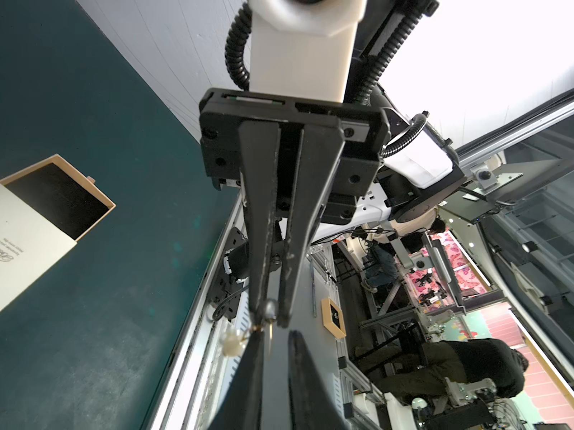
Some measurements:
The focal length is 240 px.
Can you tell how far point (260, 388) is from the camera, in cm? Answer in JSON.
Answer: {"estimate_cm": 8}
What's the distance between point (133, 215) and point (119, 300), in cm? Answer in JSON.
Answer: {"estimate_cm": 12}
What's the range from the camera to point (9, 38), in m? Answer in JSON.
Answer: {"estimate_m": 0.32}
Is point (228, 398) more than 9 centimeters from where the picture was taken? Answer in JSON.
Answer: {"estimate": false}
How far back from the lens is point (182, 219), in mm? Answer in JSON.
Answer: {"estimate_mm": 453}
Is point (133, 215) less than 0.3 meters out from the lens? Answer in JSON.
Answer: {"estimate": false}
